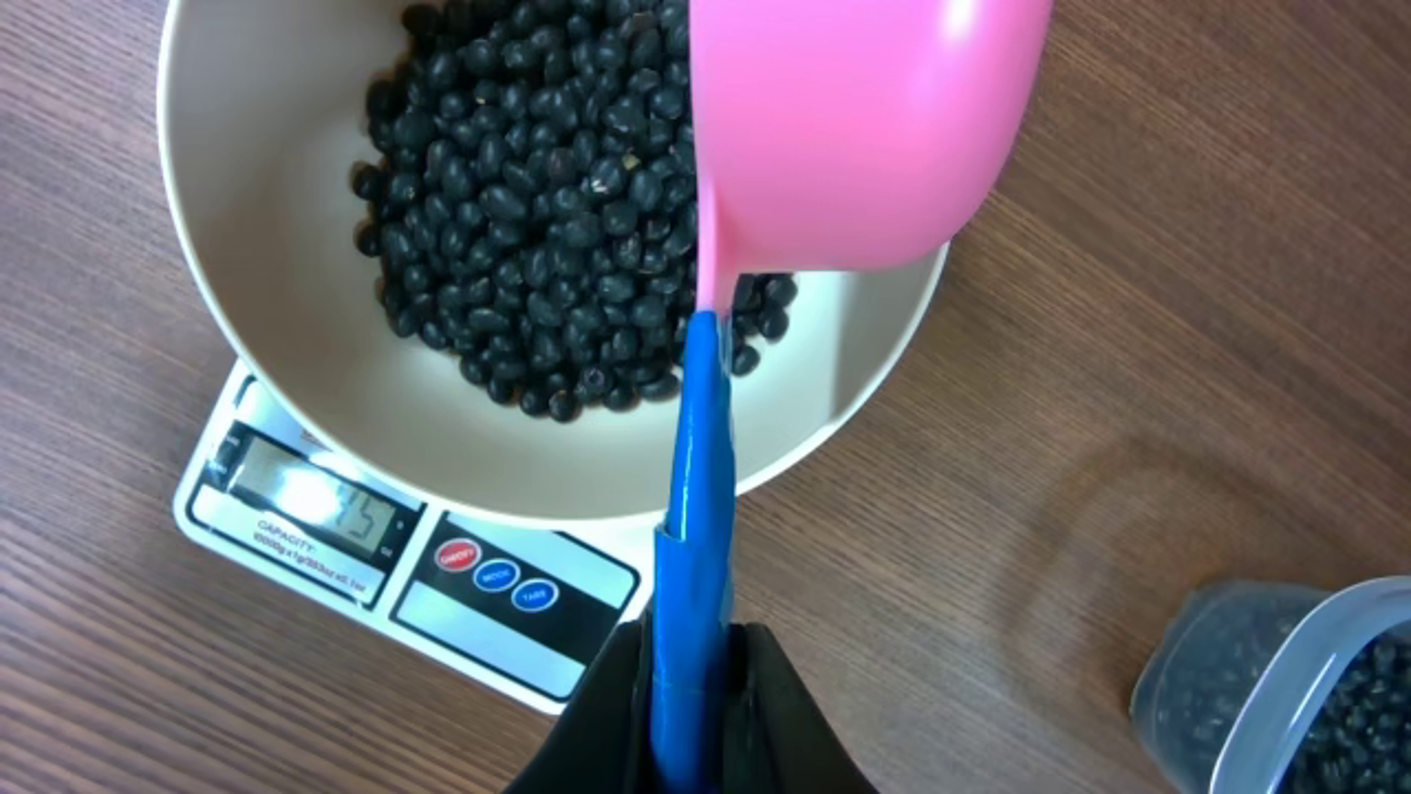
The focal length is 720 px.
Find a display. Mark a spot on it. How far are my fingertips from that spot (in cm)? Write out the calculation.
Where the fingertips would meet: pixel (696, 658), depth ~ 9.5 cm
Display: pixel (300, 488), depth ~ 23.0 cm
Forward = object depth - fingertip depth = 23.0 - 9.5 = 13.5 cm
Right of the fingertips ~ -12.8 cm
Down from the fingertips ~ -0.5 cm
Straight-line distance = sqrt(forward**2 + right**2 + down**2) = sqrt(13.5**2 + (-12.8)**2 + (-0.5)**2) = 18.6 cm
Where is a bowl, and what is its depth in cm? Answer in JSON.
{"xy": [272, 62], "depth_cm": 16.2}
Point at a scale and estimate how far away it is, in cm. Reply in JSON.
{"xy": [508, 598], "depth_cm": 23.8}
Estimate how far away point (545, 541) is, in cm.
23.5
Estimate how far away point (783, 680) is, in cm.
7.5
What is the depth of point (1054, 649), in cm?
27.8
